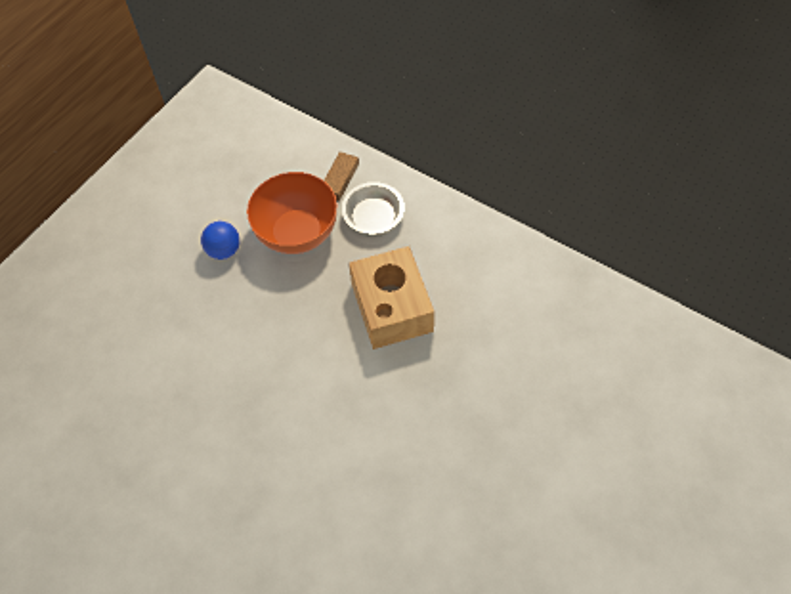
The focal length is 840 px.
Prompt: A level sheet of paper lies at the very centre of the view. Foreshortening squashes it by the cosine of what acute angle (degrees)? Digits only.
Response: 29

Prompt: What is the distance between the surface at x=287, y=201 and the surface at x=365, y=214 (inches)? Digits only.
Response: 3.4

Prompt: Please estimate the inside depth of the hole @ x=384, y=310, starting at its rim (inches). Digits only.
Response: 0.5

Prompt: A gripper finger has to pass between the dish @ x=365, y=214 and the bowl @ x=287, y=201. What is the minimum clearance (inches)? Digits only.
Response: 0.4

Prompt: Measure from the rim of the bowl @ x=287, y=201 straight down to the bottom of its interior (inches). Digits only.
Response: 1.5

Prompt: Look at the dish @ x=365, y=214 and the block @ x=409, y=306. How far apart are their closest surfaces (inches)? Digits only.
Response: 1.6

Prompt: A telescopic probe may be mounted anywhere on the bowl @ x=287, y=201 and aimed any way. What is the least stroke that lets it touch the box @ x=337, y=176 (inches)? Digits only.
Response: 0.5

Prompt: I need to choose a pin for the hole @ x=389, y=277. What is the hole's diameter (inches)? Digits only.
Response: 1.2

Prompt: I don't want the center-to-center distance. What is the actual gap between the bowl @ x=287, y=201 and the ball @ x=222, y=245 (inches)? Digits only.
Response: 0.6

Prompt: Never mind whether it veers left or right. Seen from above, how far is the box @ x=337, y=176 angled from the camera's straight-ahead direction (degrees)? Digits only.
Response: 24

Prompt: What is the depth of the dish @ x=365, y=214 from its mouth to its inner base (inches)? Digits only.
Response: 0.6

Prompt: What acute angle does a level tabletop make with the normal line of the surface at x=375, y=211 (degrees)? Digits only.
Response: 90

